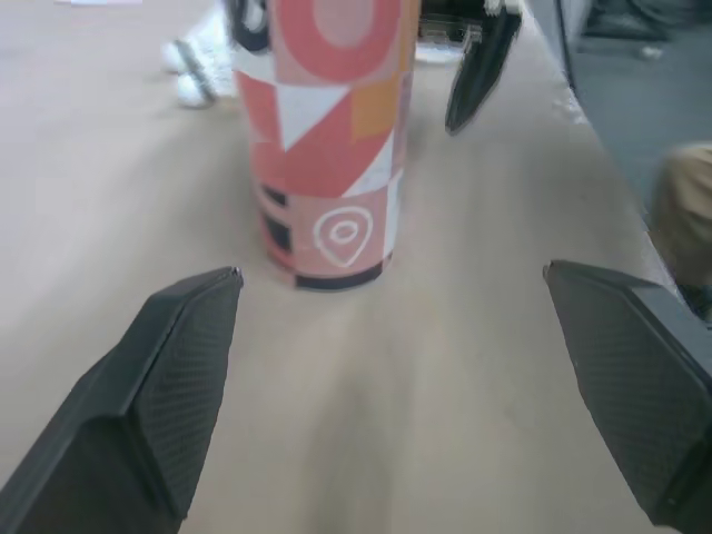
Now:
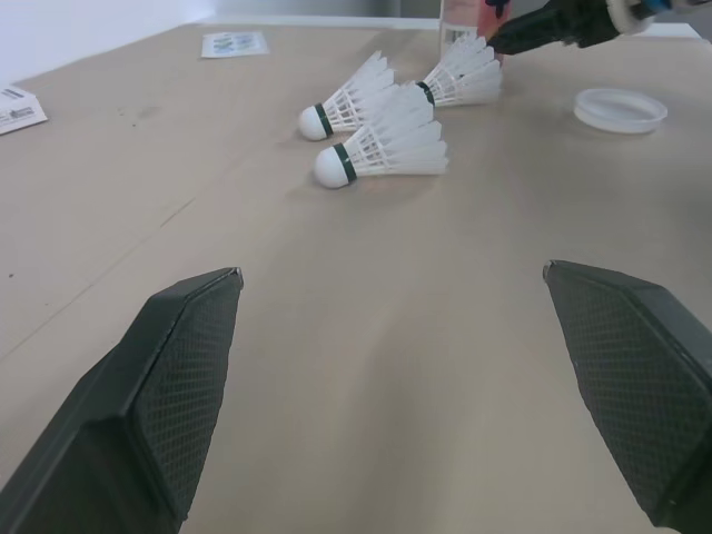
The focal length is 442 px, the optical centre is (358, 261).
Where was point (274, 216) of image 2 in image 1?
[142, 135]
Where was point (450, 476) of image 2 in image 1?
[267, 278]
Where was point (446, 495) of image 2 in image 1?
[263, 287]
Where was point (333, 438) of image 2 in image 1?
[185, 266]
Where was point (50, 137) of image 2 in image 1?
out of view
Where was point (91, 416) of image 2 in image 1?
on the gripper
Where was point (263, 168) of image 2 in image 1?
[131, 100]
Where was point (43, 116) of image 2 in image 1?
out of view
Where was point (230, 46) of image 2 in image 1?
out of view
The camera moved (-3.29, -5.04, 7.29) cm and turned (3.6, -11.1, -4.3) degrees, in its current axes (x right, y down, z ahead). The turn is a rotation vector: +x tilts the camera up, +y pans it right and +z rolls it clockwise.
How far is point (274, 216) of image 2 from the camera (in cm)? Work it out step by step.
In image 1: (142, 135)
Lens distortion: small
Corrected for the turn = (142, 135) rotated by (-3.6, 11.1, 4.3) degrees = (250, 161)
Parallax in y = 161 − 216 = -55 px
Pixels from centre = 161 − 261 = -100 px
Depth = (focal length × move down − pixels from centre × move ahead) ÷ parallax = (442 × (-5.04) − (-100) × 7.29) ÷ (-55) = (-2227.68 − (-729)) ÷ (-55) = -1498.68 ÷ (-55) = 27.2 cm
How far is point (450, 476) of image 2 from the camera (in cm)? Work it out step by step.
In image 1: (267, 278)
Lens distortion: small
Corrected for the turn = (267, 278) rotated by (-3.6, 11.1, 4.3) degrees = (352, 302)
Parallax in y = 302 − 476 = -174 px
Pixels from centre = 302 − 261 = 41 px
Depth = (focal length × move down − pixels from centre × move ahead) ÷ parallax = (442 × (-5.04) − 41 × 7.29) ÷ (-174) = (-2227.68 − 298.89) ÷ (-174) = -2526.57 ÷ (-174) = 14.5 cm
